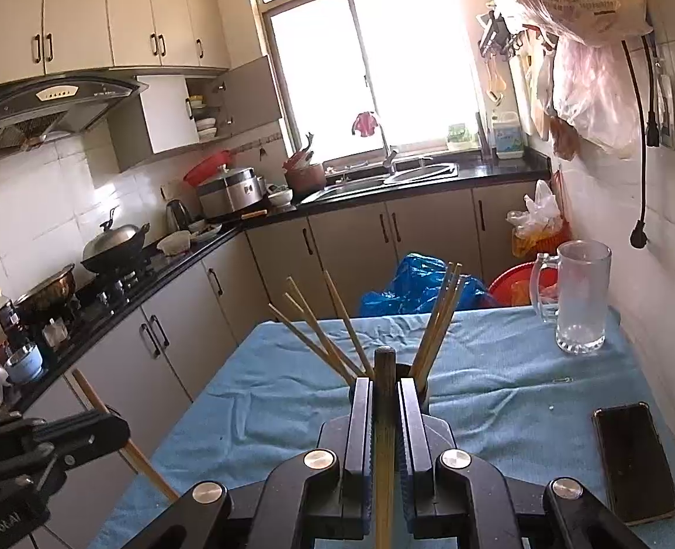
Depth estimate for the spot at pixel (194, 372), please. Reply in plain English.

The depth is 134 centimeters.

In this picture, how far from the camera is the spot at pixel (450, 57)? Reply in plain English.

Its depth is about 167 centimeters.

How far are the spot at pixel (184, 298) and the spot at pixel (170, 36) from each other? Reply in plain English.

Estimated: 137 centimeters.

Give me the difference in range between the spot at pixel (170, 36) and the spot at pixel (569, 77), the first being farther. Reply in plain English.

The spot at pixel (170, 36) sits 96 centimeters further back.

Depth-wise, which is further back, the spot at pixel (184, 298) or the spot at pixel (613, 204)? Reply in plain English.

The spot at pixel (184, 298), it's more distant.

Checking: how far is the spot at pixel (238, 165) from my camera right now? Reply in plain English.

Maybe 221 centimeters.

